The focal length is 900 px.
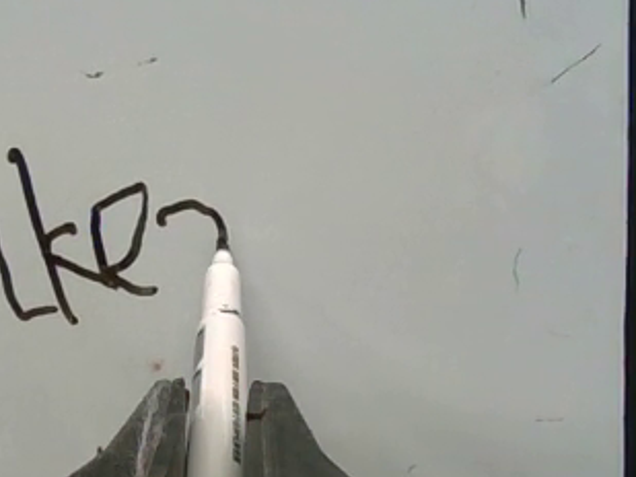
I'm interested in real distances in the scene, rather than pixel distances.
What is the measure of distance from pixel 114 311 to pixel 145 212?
0.085 feet

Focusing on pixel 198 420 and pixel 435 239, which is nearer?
pixel 198 420

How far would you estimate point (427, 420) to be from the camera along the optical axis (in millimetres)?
212

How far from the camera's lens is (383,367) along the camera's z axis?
209mm

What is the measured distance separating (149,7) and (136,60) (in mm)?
12

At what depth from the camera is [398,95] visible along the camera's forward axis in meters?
0.193

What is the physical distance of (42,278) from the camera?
212 mm

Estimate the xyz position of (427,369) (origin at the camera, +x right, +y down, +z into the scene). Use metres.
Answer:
(0.025, 0.031, 0.208)

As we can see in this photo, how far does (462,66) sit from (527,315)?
57mm

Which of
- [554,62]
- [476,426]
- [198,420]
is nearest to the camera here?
[198,420]

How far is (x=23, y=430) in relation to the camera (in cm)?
22.3

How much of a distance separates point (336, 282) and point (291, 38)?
2.16 inches

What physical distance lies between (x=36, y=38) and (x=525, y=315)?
4.96 inches

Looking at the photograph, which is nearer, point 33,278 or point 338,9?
point 338,9

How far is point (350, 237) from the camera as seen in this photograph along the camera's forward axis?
202 mm

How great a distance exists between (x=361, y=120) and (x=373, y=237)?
2.6 cm

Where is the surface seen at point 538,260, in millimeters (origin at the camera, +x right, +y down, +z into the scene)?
(48, 5, 200)

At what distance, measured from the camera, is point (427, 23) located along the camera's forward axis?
189 millimetres

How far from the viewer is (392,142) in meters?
0.196

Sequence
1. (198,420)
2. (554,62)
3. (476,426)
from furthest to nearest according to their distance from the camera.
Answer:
1. (476,426)
2. (554,62)
3. (198,420)

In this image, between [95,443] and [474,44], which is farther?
[95,443]

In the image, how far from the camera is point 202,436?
130 millimetres

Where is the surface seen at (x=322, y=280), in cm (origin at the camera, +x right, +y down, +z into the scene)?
(0.1, 1.0, 20.5)
